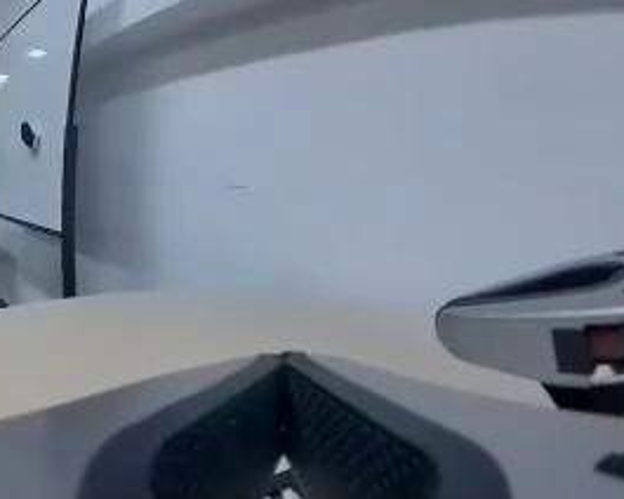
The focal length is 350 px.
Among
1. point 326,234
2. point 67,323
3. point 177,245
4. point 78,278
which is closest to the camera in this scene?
point 67,323

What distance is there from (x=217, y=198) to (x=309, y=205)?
0.305 metres

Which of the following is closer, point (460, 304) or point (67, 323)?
point (460, 304)

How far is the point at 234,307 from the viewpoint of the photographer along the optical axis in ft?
2.385

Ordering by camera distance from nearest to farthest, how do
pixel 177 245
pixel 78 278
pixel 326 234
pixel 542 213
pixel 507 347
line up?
1. pixel 507 347
2. pixel 542 213
3. pixel 326 234
4. pixel 177 245
5. pixel 78 278

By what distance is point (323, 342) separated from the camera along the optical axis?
58.0cm

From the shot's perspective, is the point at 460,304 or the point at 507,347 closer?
the point at 507,347

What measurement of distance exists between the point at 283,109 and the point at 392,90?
0.927 feet

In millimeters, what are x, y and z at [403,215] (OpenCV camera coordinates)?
(194, -69, 740)

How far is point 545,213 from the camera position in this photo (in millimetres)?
608

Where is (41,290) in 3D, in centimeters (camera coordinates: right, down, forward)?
(-149.2, 28.5, 167.6)

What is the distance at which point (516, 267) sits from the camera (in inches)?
25.43

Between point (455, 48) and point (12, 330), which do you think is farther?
point (455, 48)

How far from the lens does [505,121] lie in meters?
0.614

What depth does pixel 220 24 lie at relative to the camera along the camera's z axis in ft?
2.964

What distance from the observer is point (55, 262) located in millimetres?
1559

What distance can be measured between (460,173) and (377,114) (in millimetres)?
216

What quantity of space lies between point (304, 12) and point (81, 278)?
148.9 centimetres

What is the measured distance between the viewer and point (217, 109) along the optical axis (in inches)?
37.41

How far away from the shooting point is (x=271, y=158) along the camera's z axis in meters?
0.883

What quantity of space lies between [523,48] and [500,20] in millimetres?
75

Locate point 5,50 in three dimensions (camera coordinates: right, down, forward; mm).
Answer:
(-1522, -940, 1201)

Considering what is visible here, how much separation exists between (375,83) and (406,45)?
0.106 meters
